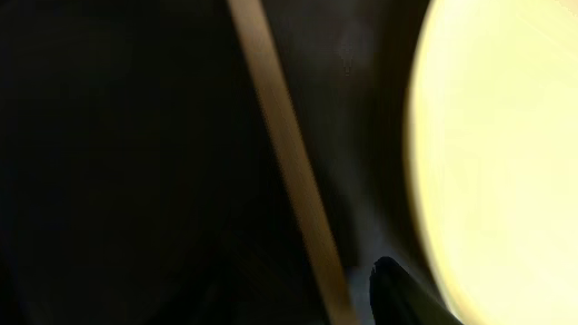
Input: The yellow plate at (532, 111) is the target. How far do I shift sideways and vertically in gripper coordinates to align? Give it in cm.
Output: 7.6 cm to the right and 3.1 cm up
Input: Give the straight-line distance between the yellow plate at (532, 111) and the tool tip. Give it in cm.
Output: 9.1 cm
